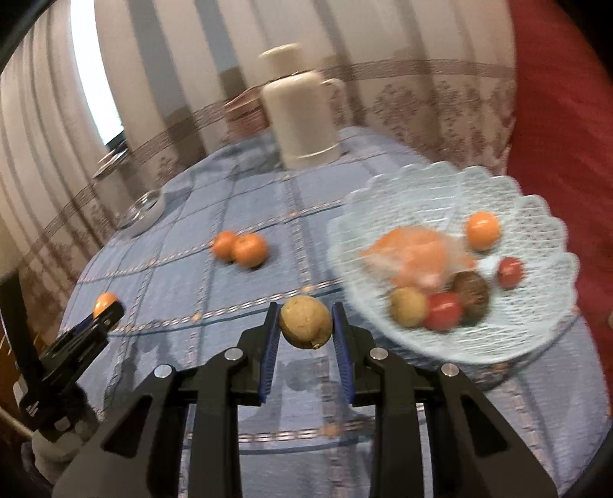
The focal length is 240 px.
pixel (139, 220) z distance from camera = 45.4cm
pixel (218, 158) z-depth = 54.3cm
less depth (pixel (295, 128) vs pixel (414, 235)) = Pixel (414, 235)
range pixel (368, 253) to pixel (295, 128) = 30.8cm
line length pixel (325, 365) to pixel (414, 235) = 11.8cm
closest to lens, pixel (107, 179) or pixel (368, 253) = Pixel (368, 253)
sensor-to-pixel (325, 365) distance = 16.2cm
